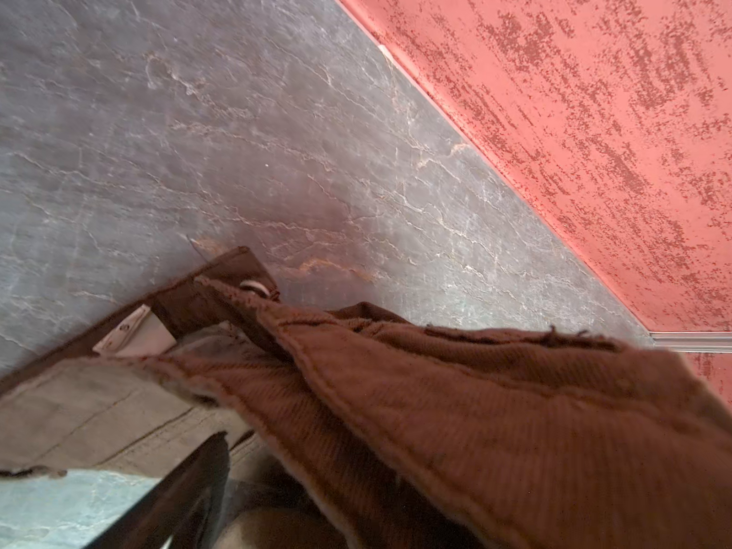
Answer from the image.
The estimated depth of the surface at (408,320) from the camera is 338 mm.
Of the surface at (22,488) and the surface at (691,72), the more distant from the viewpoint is the surface at (691,72).
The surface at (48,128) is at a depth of 210 mm.
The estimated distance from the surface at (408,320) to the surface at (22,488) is 294 mm.
